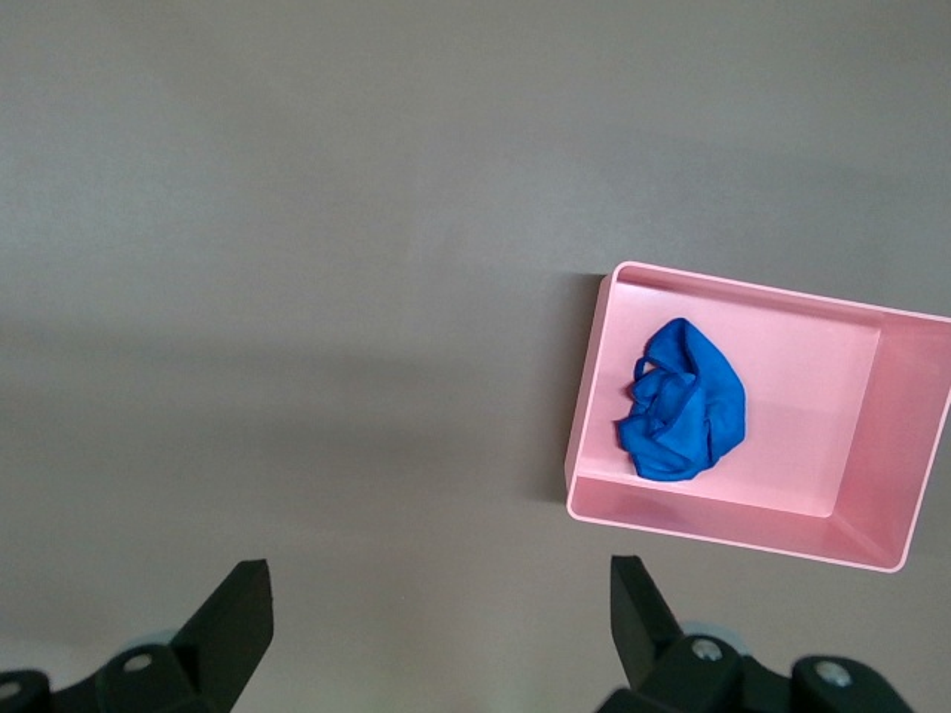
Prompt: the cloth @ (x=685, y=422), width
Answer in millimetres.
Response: 138 millimetres

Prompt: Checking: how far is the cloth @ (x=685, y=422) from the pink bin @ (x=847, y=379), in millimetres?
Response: 199 millimetres

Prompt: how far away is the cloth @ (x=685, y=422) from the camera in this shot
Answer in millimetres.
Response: 573 millimetres

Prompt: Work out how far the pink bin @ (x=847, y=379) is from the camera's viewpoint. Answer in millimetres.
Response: 614 millimetres

